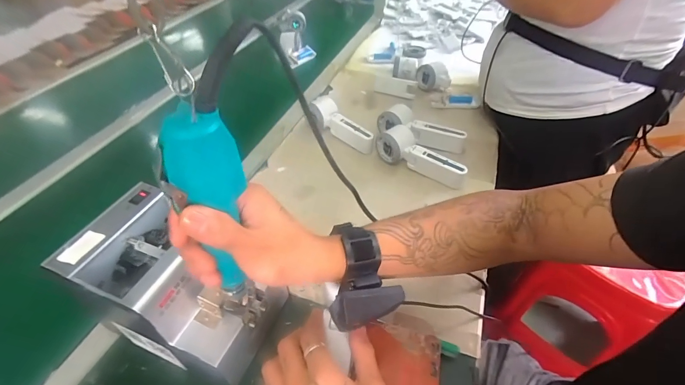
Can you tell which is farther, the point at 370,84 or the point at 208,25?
the point at 208,25

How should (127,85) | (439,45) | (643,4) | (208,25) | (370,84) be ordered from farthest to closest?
(208,25) → (127,85) → (439,45) → (370,84) → (643,4)

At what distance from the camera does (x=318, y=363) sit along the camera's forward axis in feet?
0.956

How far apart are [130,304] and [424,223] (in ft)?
0.899

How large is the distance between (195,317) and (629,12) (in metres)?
0.678

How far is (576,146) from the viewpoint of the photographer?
599 mm

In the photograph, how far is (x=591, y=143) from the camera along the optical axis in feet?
1.921

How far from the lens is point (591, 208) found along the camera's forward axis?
0.933ft

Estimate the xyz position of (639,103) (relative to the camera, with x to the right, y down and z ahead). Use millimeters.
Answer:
(460, -138, 526)

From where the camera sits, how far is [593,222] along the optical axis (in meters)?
0.281

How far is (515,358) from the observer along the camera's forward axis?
526mm

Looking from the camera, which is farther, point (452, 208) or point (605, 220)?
point (452, 208)

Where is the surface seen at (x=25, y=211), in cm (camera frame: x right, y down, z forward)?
(-48.9, 3.0, 52.5)

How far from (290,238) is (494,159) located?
1.580ft

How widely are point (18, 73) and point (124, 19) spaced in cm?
42.6

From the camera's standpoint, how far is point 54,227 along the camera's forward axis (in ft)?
1.786

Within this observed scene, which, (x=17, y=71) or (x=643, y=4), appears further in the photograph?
(x=17, y=71)

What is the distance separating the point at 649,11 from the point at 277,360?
2.077 ft

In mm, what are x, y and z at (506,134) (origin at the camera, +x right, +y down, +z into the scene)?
(310, -109, 642)

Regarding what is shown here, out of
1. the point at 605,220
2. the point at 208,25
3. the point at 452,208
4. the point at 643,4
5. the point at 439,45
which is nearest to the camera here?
the point at 605,220

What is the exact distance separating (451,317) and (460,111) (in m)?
0.474

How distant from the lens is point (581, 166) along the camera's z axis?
0.623 m

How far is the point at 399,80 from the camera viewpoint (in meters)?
0.759
